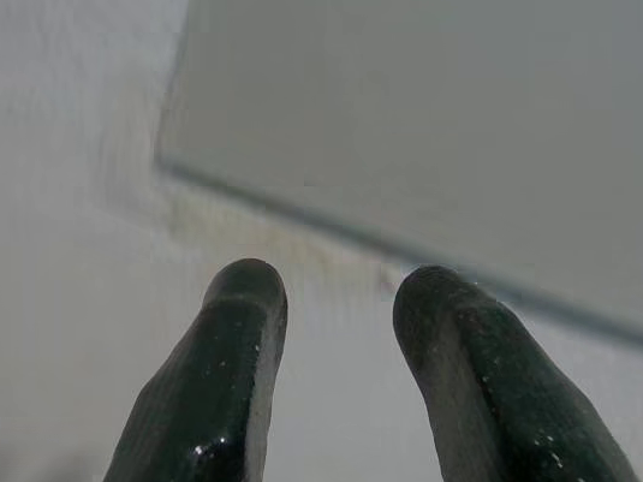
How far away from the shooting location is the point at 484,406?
0.063m

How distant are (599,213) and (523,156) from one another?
35 mm

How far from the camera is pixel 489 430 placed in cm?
6.2

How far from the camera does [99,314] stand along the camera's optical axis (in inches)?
8.08

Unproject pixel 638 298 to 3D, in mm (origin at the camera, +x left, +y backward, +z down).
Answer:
(-119, -186, 22)

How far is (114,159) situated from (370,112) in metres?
0.091

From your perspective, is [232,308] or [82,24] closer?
[232,308]

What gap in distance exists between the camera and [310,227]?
0.181m

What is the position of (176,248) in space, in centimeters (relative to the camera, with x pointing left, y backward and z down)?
(5.6, -18.8, 0.3)

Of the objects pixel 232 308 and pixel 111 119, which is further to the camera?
pixel 111 119

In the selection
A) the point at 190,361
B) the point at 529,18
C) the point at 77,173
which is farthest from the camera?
the point at 77,173

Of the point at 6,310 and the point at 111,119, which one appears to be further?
the point at 6,310

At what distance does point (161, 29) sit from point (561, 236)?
0.152m

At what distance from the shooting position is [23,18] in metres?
0.154

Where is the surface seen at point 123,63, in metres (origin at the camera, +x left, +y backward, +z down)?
(0.064, -0.158, -0.058)

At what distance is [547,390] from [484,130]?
117 mm

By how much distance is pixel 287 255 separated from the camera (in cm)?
18.7

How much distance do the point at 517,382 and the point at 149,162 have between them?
0.147 m

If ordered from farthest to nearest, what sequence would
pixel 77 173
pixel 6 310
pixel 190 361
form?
pixel 6 310 → pixel 77 173 → pixel 190 361

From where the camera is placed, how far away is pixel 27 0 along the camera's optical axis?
0.497 feet

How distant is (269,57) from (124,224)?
84 mm

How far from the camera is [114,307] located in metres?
0.203

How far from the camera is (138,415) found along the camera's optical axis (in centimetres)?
6.3
